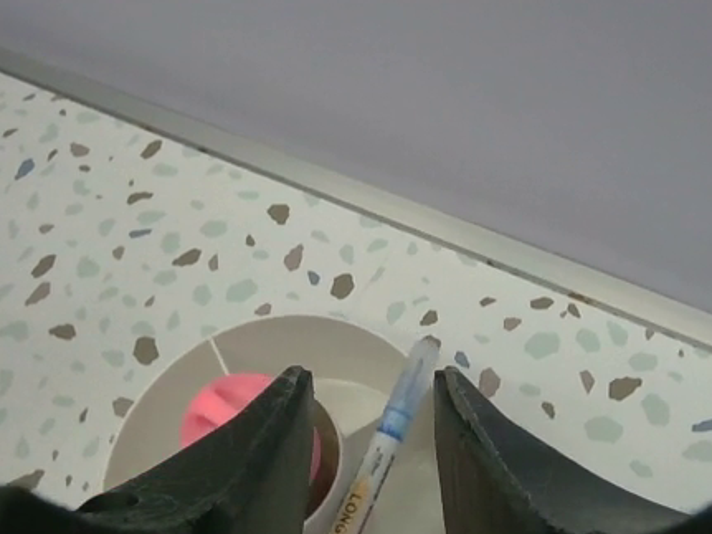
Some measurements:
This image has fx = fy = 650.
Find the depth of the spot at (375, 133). 44.5cm.
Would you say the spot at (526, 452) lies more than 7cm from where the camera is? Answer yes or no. Yes.
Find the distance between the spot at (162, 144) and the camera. 51.0cm.
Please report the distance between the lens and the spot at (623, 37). 29.5cm.
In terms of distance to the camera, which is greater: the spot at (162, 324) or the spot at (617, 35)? The spot at (162, 324).
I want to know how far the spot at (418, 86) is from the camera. 38.9cm.
